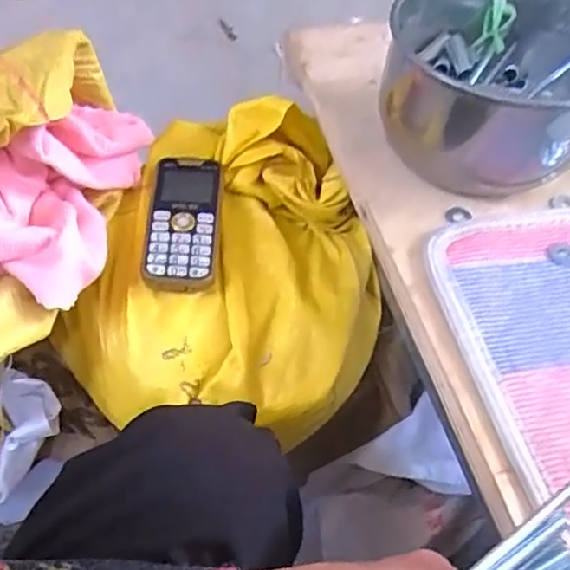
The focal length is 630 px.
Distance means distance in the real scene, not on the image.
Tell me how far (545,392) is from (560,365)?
25 mm

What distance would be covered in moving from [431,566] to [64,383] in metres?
0.365

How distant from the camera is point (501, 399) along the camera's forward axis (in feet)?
1.254

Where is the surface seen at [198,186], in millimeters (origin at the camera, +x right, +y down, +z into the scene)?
(-74, -78, 530)

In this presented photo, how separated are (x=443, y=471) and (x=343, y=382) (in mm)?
108

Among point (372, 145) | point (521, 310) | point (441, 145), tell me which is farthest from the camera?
point (372, 145)

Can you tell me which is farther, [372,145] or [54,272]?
[372,145]

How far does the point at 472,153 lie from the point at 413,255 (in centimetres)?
8.5

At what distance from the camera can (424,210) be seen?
19.23 inches

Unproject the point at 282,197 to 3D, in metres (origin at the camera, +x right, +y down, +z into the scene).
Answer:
(-0.005, -0.072, 0.561)

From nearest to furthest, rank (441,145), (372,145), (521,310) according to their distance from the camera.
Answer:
(521,310) < (441,145) < (372,145)

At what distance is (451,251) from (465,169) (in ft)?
0.215

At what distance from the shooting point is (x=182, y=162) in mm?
550

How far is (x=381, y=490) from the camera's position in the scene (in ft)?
1.992

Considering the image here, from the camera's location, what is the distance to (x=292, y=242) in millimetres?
568

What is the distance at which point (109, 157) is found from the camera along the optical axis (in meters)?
0.531

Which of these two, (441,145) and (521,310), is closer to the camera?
(521,310)

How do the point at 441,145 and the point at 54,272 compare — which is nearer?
the point at 54,272

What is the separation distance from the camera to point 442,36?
0.549 metres

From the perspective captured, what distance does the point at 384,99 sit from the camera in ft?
1.744

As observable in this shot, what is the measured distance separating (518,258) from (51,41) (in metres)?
0.374

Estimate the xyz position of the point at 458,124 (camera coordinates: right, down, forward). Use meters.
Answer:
(0.117, -0.108, 0.487)

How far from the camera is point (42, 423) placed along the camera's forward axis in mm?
506
